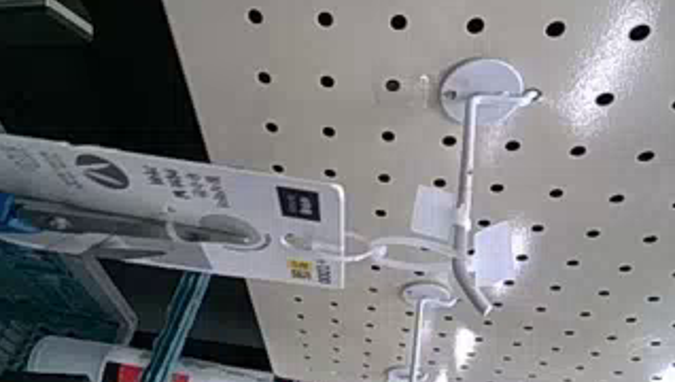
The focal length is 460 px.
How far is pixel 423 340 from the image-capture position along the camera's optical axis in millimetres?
384

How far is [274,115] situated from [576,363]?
32.7cm

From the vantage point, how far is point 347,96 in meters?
0.212

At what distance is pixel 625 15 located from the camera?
0.564ft

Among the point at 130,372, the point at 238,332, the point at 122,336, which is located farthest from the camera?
the point at 238,332

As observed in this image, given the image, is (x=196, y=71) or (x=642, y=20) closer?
(x=642, y=20)

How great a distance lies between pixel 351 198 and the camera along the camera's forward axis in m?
0.262

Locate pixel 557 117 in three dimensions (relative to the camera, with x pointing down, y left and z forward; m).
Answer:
(-0.032, -0.096, 0.206)

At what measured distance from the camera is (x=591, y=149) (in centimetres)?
21.7

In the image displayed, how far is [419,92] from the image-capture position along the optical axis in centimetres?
20.5

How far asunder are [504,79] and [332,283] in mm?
109

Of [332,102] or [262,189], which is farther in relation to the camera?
[332,102]

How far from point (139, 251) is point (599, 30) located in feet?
0.639

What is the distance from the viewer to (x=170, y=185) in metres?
0.136

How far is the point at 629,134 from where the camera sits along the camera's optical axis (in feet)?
0.682

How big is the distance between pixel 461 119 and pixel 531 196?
0.065 metres

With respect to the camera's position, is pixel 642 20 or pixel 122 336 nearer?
pixel 642 20

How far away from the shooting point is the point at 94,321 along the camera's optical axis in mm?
398

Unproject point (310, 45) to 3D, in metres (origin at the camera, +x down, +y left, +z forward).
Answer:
(-0.061, 0.011, 0.196)

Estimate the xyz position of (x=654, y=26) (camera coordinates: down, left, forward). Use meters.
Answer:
(-0.059, -0.114, 0.174)

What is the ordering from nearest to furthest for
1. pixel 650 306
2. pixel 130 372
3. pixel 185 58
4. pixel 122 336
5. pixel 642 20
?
pixel 642 20, pixel 185 58, pixel 130 372, pixel 650 306, pixel 122 336

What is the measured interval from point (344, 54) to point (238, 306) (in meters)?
0.346

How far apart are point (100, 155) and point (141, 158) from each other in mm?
14
